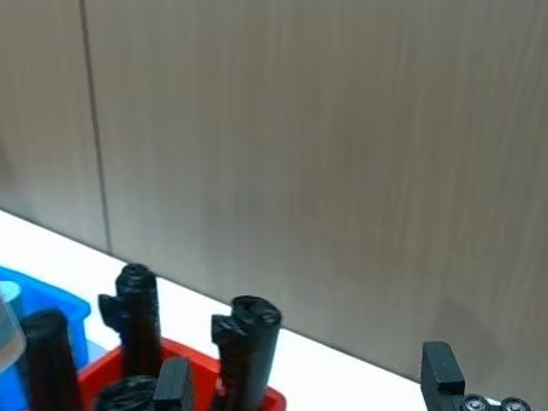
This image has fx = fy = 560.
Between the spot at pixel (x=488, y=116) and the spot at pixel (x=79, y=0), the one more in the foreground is the spot at pixel (x=488, y=116).
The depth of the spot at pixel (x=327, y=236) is 24.2 in.
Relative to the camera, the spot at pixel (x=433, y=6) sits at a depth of 18.4 in.
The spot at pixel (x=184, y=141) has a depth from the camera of 27.0 in.
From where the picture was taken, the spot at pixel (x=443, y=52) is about 18.7 in away.
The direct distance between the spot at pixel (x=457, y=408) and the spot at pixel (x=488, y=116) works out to 15.2 in.
